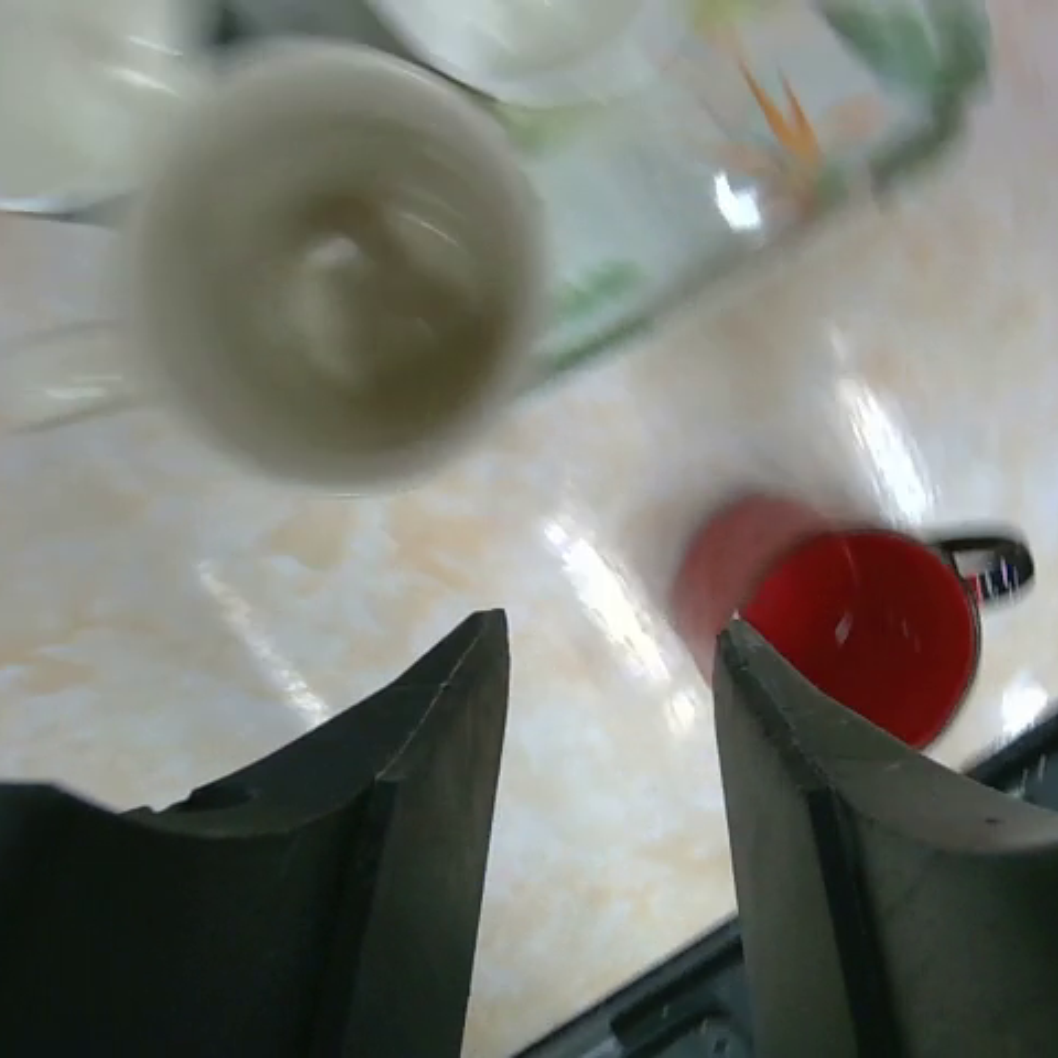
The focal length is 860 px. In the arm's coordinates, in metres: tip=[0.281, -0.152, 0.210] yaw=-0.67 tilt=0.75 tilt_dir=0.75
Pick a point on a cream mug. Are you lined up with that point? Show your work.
Cream mug: pixel (331, 241)
Spot straight below the gripper: (542, 518)
Gap right in the image ≈ -0.065 m
Gap up in the image ≈ 0.090 m
Image right, in the arm's axes = (cos(yaw), sin(yaw)) = (cos(-0.67), sin(-0.67)) = (0.784, -0.621)
Image up, in the arm's axes = (-sin(yaw), cos(yaw)) = (0.621, 0.784)
Move = gap right × image right + gap up × image up = -0.065 × (0.784, -0.621) + 0.090 × (0.621, 0.784) = (0.005, 0.111) m
Target = tip + move = (0.281, -0.152) + (0.005, 0.111) = (0.286, -0.041) m
Distance to move = √(0.005² + 0.111²) = 0.111 m
Lined up (within 0.02 m)? 0.111 ≥ 0.02, so no
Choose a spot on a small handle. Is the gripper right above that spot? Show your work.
Small handle: pixel (1008, 563)
Spot straight below the gripper: (542, 518)
Gap right in the image ≈ 0.154 m
Gap up in the image ≈ -0.011 m
Image right, in the arm's axes = (cos(yaw), sin(yaw)) = (cos(-0.67), sin(-0.67)) = (0.784, -0.621)
Image up, in the arm's axes = (-sin(yaw), cos(yaw)) = (0.621, 0.784)
Move = gap right × image right + gap up × image up = 0.154 × (0.784, -0.621) + (-0.011) × (0.621, 0.784) = (0.114, -0.104) m
Target = tip + move = (0.281, -0.152) + (0.114, -0.104) = (0.395, -0.256) m
Distance to move = √(0.114² + (-0.104)²) = 0.154 m
Lined up (within 0.02 m)? 0.154 ≥ 0.02, so no
